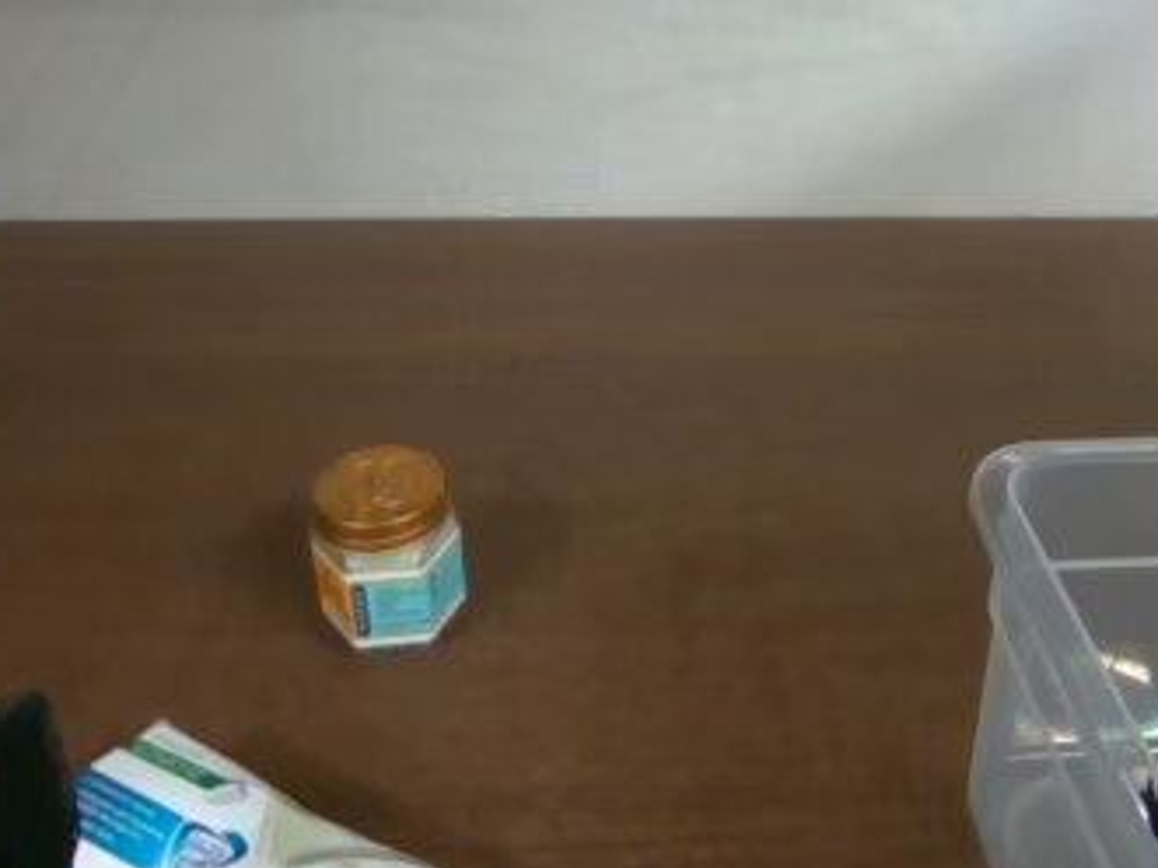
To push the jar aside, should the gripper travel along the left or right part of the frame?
Left

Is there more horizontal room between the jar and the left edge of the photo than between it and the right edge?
No

